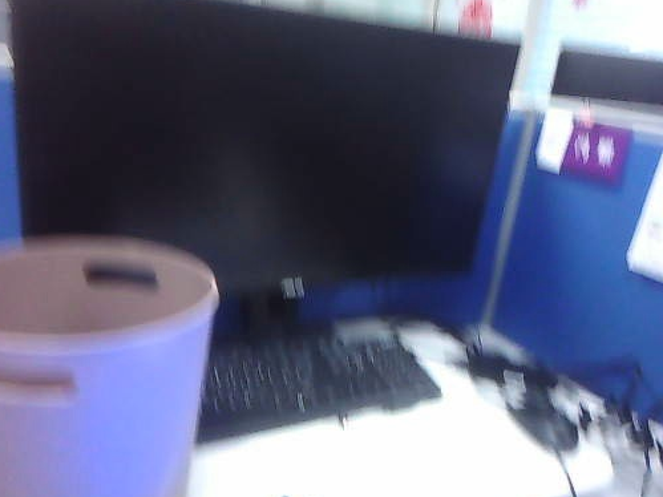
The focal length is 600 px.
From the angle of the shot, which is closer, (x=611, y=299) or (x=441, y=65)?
(x=441, y=65)

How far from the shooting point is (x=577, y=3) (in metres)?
2.905

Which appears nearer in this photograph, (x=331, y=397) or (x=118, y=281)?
(x=118, y=281)

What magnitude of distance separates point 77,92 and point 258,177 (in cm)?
21.0

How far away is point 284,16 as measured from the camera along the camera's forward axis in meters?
0.662

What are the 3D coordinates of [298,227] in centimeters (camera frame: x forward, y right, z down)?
(77.8, -4.3, -2.6)

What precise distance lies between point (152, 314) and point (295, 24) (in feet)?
1.139

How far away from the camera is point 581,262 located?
100.9cm

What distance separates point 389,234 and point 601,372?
0.453 m

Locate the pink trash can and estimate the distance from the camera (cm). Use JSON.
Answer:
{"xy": [68, 394], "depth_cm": 39.4}

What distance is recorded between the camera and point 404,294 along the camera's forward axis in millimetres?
1087

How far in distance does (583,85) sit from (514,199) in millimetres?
445

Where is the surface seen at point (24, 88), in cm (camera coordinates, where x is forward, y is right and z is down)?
(59.1, -29.0, -15.2)

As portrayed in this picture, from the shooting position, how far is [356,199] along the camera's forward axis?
2.617ft

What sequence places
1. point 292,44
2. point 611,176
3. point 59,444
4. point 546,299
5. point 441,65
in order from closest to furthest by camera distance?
point 59,444, point 292,44, point 441,65, point 611,176, point 546,299

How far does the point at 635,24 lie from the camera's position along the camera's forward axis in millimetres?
2612

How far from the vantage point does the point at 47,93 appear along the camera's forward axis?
60.0 cm

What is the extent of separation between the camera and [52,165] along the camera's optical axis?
628mm
